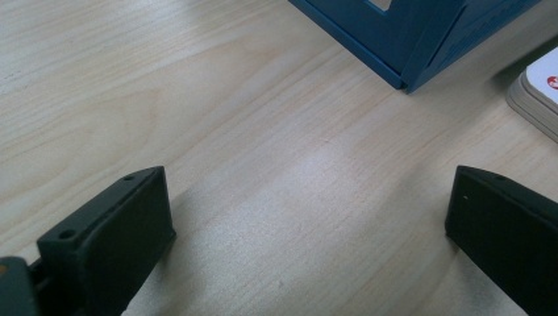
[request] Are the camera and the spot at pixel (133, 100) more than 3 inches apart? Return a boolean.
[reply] True
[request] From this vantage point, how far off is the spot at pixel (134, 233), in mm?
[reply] 66 millimetres or so.
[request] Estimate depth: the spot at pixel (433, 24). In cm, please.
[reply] The depth is 9.5 centimetres.
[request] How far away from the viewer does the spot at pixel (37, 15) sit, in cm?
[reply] Around 14.7 centimetres.
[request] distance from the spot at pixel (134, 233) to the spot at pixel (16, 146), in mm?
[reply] About 86 millimetres apart.
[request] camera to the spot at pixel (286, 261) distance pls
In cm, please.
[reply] Its depth is about 9.2 centimetres.
